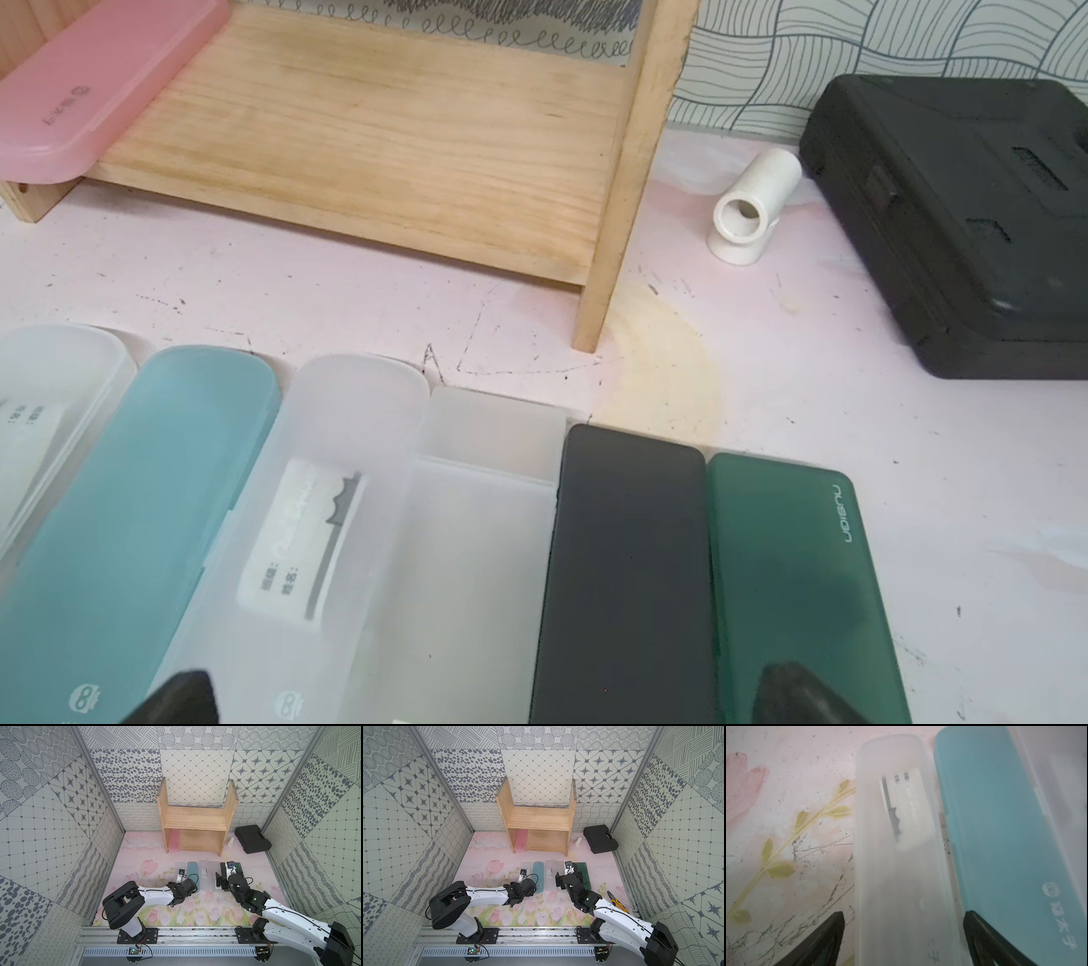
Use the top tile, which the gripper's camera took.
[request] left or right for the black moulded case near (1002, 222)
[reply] right
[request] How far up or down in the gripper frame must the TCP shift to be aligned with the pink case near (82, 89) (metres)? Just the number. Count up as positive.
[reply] 0.074
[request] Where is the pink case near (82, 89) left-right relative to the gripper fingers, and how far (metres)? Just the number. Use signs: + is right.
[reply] -0.234
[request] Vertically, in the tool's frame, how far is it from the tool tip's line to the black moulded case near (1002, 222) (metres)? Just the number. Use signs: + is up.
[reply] 0.009
